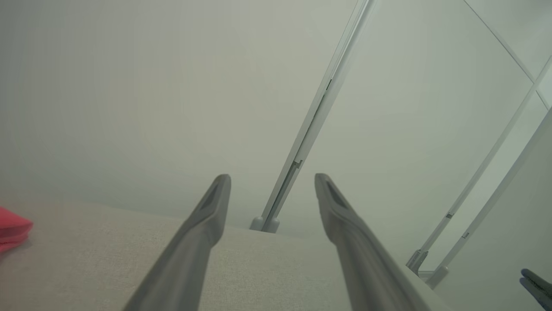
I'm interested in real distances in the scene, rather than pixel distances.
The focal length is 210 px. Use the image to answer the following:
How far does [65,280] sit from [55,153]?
18.36 inches

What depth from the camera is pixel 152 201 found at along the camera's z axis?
25.97 inches

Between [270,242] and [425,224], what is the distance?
1.08m

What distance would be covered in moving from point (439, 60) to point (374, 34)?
0.30 metres

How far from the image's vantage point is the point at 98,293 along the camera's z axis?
0.24 metres

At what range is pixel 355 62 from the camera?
691 mm

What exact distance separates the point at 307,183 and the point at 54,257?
705 millimetres

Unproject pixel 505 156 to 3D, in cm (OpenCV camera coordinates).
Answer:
(114.0, -4.8, 100.0)

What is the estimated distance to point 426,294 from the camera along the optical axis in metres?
0.53

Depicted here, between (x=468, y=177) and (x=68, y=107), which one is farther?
(x=468, y=177)

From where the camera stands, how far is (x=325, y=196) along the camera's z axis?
8.8 centimetres

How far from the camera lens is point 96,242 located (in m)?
0.30

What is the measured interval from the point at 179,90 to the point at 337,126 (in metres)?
0.53

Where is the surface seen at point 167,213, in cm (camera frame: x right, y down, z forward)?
(-35.6, 15.6, 68.8)

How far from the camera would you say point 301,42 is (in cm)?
62.0

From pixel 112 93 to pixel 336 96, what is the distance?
2.135 ft

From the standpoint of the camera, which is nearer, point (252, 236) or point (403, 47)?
point (252, 236)

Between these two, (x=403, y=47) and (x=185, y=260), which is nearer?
(x=185, y=260)

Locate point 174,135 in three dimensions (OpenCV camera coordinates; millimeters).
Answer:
(-291, -86, 608)

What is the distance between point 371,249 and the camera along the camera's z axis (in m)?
0.06

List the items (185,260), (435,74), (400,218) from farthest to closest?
(400,218) → (435,74) → (185,260)

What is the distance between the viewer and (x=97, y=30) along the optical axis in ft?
1.51

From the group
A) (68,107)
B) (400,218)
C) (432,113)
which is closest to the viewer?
(68,107)
